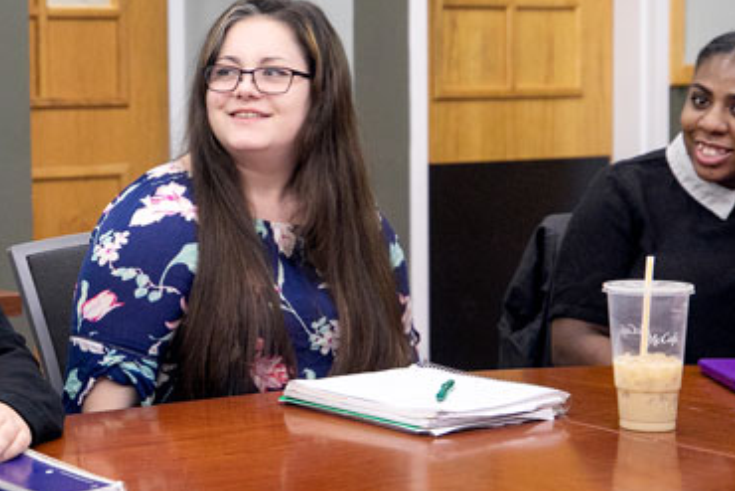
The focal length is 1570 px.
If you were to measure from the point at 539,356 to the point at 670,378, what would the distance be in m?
0.95

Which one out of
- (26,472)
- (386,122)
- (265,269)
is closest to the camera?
(26,472)

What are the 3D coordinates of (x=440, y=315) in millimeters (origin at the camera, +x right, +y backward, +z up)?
(229, -4989, -221)

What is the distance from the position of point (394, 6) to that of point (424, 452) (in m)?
3.18

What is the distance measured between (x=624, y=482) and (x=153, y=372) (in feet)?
2.67

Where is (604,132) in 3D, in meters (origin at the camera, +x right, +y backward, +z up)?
(0.80, -5.38, 0.38)

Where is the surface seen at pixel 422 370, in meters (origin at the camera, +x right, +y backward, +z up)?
(0.07, -1.99, -0.16)

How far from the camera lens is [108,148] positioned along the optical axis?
4.89 meters

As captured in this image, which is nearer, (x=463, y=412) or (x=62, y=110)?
(x=463, y=412)

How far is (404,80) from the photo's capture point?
4727mm

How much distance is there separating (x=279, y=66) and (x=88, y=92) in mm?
2599

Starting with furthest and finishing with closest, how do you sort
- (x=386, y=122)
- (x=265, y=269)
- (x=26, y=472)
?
(x=386, y=122), (x=265, y=269), (x=26, y=472)

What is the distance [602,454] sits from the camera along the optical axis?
65.4 inches

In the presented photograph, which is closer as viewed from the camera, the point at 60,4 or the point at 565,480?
the point at 565,480

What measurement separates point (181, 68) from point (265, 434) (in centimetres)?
344

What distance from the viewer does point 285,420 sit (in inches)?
70.9

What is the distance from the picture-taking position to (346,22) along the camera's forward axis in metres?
4.61

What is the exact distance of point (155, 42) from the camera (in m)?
5.01

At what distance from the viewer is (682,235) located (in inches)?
102

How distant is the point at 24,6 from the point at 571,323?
2.19 meters

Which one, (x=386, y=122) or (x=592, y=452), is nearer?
(x=592, y=452)

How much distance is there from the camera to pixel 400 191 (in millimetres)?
4768

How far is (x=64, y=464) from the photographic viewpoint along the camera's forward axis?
1.56 m
